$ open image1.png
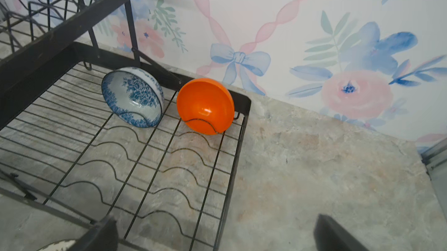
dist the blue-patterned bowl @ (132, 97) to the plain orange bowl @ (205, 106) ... 5.9 inches
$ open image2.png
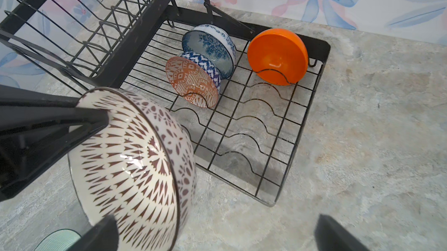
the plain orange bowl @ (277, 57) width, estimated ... 4.4 inches
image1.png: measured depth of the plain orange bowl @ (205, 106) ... 16.3 inches
